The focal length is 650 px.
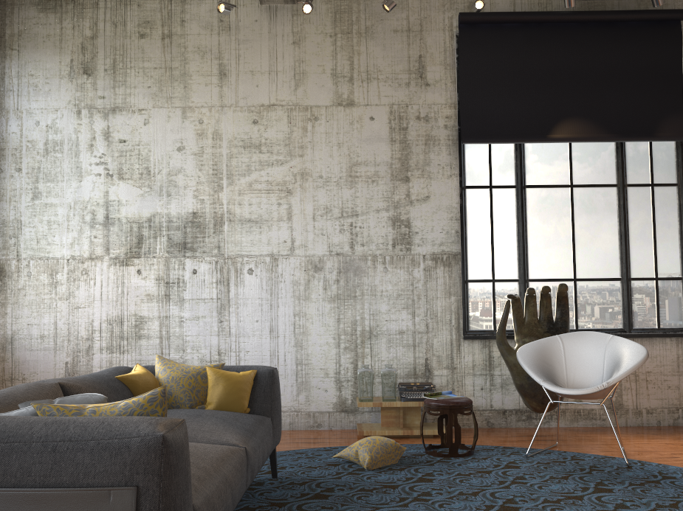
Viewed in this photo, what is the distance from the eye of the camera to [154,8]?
7337 millimetres

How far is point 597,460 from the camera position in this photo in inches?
206

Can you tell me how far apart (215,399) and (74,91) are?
4556mm

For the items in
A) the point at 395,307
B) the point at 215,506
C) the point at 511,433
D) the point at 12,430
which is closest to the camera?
the point at 12,430

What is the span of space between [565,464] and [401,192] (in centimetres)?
329

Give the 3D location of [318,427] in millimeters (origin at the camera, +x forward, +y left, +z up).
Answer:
(6879, 243, -1824)

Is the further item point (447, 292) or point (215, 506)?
point (447, 292)

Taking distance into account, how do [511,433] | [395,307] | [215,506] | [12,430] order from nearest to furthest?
[12,430], [215,506], [511,433], [395,307]

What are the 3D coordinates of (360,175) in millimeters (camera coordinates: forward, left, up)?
(7155, -208, 874)

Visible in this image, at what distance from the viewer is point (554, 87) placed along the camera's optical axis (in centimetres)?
724

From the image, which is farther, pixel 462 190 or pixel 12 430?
pixel 462 190

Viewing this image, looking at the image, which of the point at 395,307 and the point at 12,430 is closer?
the point at 12,430

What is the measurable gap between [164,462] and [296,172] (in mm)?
5399

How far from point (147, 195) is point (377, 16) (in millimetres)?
3215

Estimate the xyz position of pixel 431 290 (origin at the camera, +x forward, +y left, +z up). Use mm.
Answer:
(7033, -968, -374)

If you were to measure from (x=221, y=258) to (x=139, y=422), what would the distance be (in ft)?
16.6

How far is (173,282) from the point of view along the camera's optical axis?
7028 millimetres

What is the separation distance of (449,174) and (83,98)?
410cm

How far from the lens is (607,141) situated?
7.09m

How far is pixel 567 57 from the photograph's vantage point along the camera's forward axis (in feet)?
23.9

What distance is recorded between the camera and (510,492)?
429 centimetres

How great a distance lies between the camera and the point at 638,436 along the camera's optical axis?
6.32 m

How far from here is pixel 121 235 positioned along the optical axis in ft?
23.2
